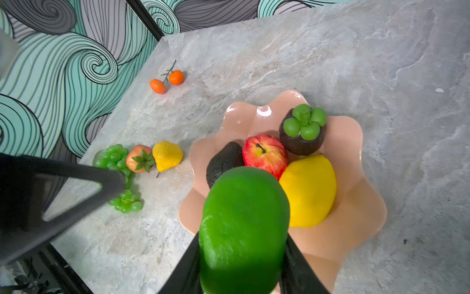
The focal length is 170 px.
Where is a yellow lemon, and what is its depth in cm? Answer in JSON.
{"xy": [307, 181], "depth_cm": 18.3}
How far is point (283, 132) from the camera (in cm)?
21.0
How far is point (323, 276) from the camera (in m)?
0.157
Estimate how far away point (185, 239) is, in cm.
28.2
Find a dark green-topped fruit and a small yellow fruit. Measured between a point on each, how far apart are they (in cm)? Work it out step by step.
Dark green-topped fruit: at (302, 128), depth: about 19.2 cm
Small yellow fruit: at (167, 151), depth: about 32.3 cm
Offset in the image plane: about 21.8 cm
Depth offset = 32.3 - 19.2 = 13.1 cm
Straight-line distance = sqrt(offset in the image plane^2 + depth offset^2) = sqrt(21.8^2 + 13.1^2) = 25.4 cm
